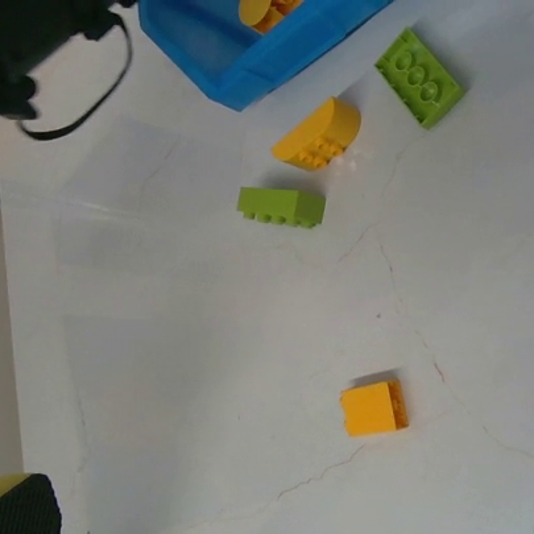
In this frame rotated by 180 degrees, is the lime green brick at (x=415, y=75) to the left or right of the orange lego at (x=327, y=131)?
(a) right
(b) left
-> (b)
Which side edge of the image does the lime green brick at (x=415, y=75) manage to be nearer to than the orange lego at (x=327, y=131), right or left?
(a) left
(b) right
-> (b)
